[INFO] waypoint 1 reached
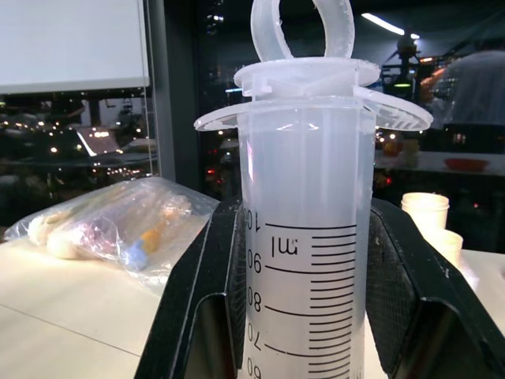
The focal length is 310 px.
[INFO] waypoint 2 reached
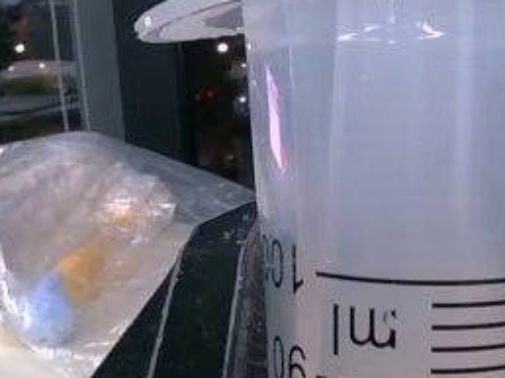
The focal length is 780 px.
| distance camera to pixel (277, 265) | 77 mm. |
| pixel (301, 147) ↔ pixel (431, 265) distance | 16 mm. |
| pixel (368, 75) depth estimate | 69 mm. |
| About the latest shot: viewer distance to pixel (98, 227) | 474 mm. |
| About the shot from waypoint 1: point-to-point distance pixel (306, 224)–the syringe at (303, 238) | 3 mm. |
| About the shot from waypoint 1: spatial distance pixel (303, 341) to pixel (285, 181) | 39 mm. |
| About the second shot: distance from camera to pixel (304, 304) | 73 mm. |
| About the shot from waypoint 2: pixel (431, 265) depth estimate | 68 mm. |
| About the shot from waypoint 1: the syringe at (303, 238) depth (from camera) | 72 mm. |
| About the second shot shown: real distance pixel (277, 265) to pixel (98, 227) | 408 mm. |
